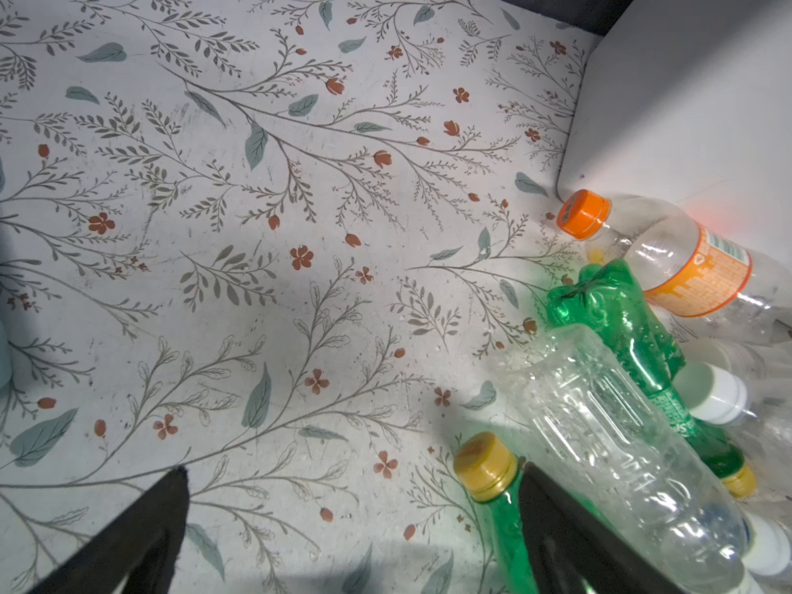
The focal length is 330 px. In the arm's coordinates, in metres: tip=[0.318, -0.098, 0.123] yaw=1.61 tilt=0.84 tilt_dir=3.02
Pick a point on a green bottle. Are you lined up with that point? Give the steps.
Green bottle: pixel (604, 302)
Where the gripper would land if it went straight down: (316, 460)
Gap right in the picture ≈ 0.172 m
Gap up in the picture ≈ 0.083 m
Picture right, in the arm's axes = (cos(yaw), sin(yaw)) = (cos(1.61), sin(1.61)) = (-0.039, 0.999)
Picture up, in the arm's axes = (-sin(yaw), cos(yaw)) = (-0.999, -0.039)
Move = gap right × picture right + gap up × picture up = 0.172 × (-0.039, 0.999) + 0.083 × (-0.999, -0.039) = (-0.090, 0.169) m
New position = tip + move = (0.318, -0.098) + (-0.090, 0.169) = (0.228, 0.071) m
Length of the move = √((-0.090)² + 0.169²) = 0.191 m
Lined up (within 0.02 m)? 0.191 ≥ 0.02, so no
